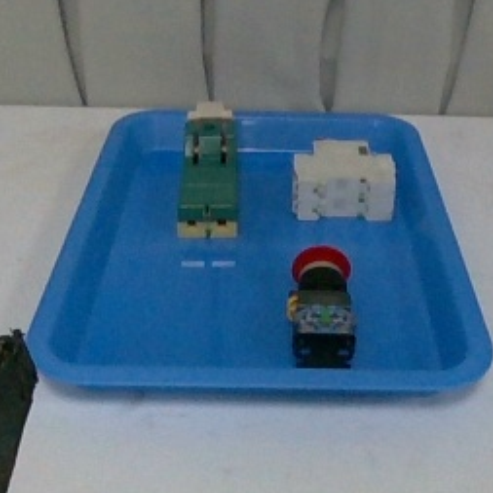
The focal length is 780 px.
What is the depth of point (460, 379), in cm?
41.5
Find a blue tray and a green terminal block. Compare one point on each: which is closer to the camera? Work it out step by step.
Blue tray: at (145, 308), depth ≈ 50.2 cm
Green terminal block: at (211, 152), depth ≈ 60.9 cm
Depths: 50.2 < 60.9
Answer: blue tray
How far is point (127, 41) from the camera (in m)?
0.706
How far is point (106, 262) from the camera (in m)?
0.539
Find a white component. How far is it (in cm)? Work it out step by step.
Pixel: (340, 178)
Edge pixels: (293, 180), (394, 180)
Span in the image = 394 - 293 = 101 px
True span ≈ 7.5 cm
Depth = focal length * true span / span in the image = 780 * 7.5 / 101 = 57.9 cm
